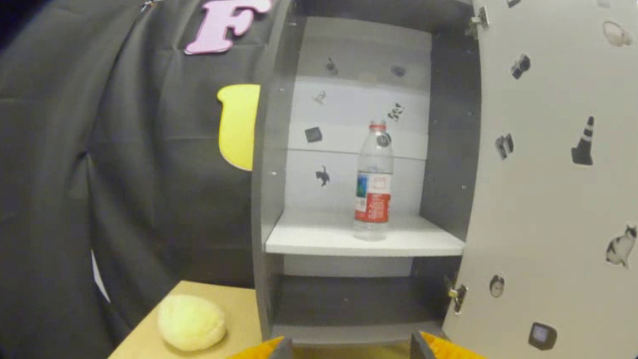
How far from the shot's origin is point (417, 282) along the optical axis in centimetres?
63.0

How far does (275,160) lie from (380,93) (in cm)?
37.0

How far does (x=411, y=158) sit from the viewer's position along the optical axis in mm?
693

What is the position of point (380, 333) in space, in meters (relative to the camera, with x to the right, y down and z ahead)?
(0.115, 0.344, 0.441)

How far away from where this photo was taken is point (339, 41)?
674 millimetres

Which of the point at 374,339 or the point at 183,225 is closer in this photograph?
the point at 374,339

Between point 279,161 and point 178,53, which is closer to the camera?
point 279,161

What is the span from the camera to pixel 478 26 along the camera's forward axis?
37.9 cm

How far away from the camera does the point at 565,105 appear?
8.01 inches

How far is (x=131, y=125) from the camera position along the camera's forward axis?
784mm

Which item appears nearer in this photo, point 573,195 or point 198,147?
point 573,195

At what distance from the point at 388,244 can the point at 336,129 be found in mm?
382

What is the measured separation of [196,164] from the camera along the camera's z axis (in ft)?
2.696

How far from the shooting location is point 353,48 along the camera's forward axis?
0.675 meters

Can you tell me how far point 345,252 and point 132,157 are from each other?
2.725ft

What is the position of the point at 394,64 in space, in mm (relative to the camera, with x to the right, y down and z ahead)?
(198, -374, 675)

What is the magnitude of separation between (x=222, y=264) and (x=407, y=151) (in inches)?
28.48

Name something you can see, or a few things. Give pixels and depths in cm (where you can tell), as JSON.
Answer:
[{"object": "clear water bottle", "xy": [374, 182]}, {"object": "yellow sponge-like ball", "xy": [190, 323], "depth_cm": 47.8}, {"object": "pale cabinet door", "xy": [573, 178], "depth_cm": 19.5}, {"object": "grey cabinet", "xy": [274, 153]}]
